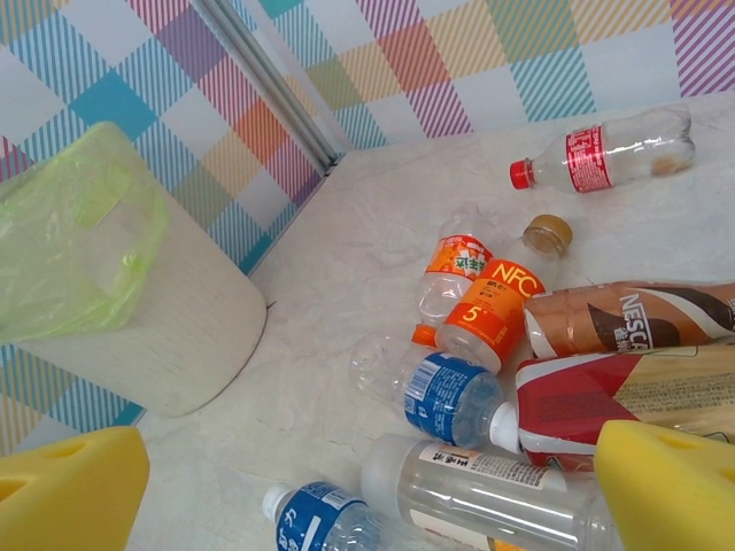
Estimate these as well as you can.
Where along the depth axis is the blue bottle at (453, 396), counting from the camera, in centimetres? Approx. 31.6 centimetres
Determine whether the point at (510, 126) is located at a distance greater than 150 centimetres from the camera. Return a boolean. False
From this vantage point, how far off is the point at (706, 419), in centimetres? Approx. 23.2 centimetres
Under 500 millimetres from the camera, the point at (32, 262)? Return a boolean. True
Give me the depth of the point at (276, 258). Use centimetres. Approx. 72.8 centimetres
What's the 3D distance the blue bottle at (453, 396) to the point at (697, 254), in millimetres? Approx. 229 millimetres
